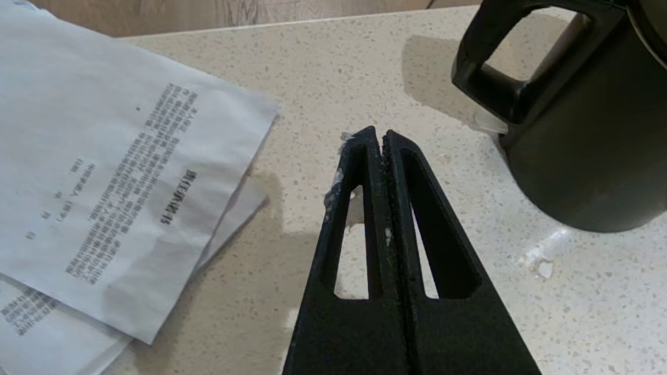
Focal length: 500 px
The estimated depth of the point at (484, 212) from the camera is 377 mm.
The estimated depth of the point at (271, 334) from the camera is 356 mm.
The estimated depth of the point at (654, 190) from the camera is 295 mm.
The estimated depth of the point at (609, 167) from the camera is 293 mm.
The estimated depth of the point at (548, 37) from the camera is 415 mm.
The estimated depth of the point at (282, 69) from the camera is 424 mm.
